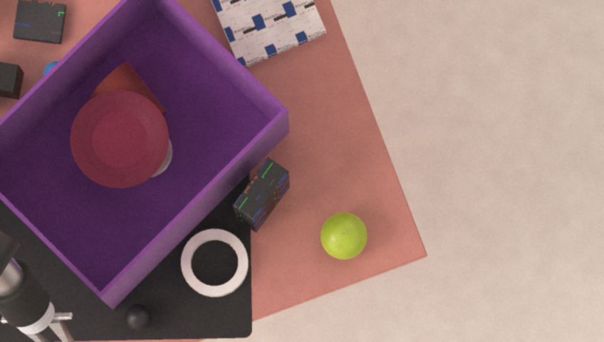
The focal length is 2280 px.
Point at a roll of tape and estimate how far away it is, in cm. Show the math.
Position in the image: (194, 246)
Endpoints: (199, 232), (229, 293)
Apparent size = √((229 − 199)² + (293 − 232)²) = 68 px
Physical size ≈ 10.8 cm
Distance = focal length × physical size / apparent size = 2280 × 10.8 / 68 = 362.1 cm
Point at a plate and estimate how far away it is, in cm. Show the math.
Position in the image: (119, 139)
Endpoints: (70, 139), (168, 139)
Apparent size = 168 − 70 = 98 px
Physical size ≈ 15.2 cm
Distance = focal length × physical size / apparent size = 2280 × 15.2 / 98 = 353.6 cm
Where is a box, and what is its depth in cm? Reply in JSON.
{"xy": [262, 194], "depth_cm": 346.7}
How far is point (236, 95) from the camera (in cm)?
366.6
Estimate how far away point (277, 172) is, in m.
3.471
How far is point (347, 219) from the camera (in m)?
3.581
